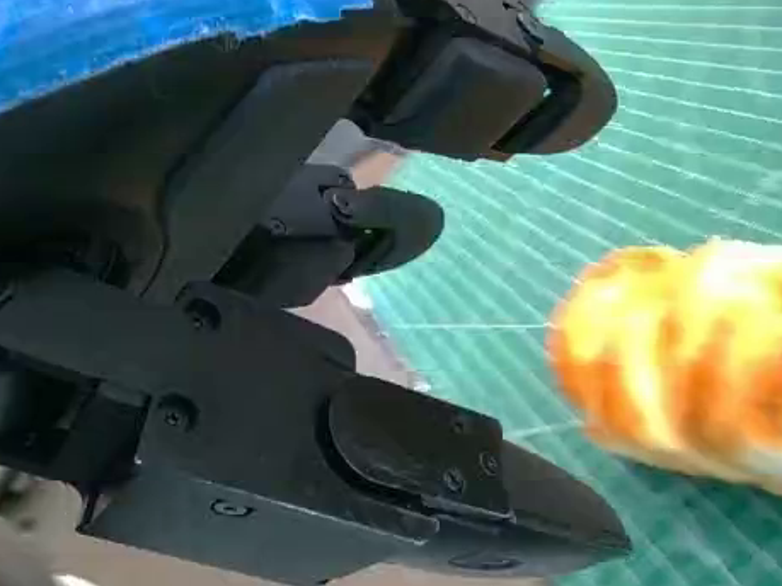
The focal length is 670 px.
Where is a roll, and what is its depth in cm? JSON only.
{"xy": [728, 358], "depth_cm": 14.7}
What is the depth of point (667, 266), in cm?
17.8
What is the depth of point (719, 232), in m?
0.225
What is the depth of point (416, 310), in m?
0.340
